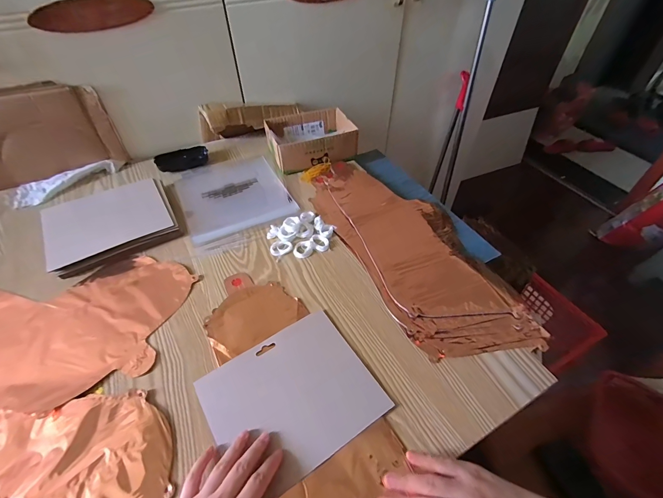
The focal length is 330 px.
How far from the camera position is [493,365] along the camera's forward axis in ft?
1.41

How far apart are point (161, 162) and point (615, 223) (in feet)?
6.87

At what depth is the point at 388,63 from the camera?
36.85 inches

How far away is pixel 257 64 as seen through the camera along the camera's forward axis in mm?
777

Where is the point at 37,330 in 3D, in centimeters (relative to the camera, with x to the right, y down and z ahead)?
(-42.5, 11.8, 47.0)

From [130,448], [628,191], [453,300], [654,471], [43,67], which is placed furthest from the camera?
[628,191]

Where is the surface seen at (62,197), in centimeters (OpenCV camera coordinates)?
(-55.7, -10.6, 67.3)

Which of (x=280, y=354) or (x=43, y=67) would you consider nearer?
(x=280, y=354)

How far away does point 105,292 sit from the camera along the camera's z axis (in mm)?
513

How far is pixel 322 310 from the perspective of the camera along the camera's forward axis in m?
0.48

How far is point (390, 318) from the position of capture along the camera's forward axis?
47.7 cm

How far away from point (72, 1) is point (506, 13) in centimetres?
122.8

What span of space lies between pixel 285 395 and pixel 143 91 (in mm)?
691

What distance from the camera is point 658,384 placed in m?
0.71

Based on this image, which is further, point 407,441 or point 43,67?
point 43,67

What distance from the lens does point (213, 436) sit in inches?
14.69

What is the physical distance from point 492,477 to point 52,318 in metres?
0.61

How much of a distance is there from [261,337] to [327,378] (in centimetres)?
10.8

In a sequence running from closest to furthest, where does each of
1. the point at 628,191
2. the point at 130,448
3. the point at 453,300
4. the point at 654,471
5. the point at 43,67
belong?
the point at 130,448
the point at 453,300
the point at 43,67
the point at 654,471
the point at 628,191

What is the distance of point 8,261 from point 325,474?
0.63m

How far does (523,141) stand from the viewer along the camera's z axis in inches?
81.45

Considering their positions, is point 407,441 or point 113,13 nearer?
point 407,441

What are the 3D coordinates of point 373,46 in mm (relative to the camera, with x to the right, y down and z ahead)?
(113, -550, 886)
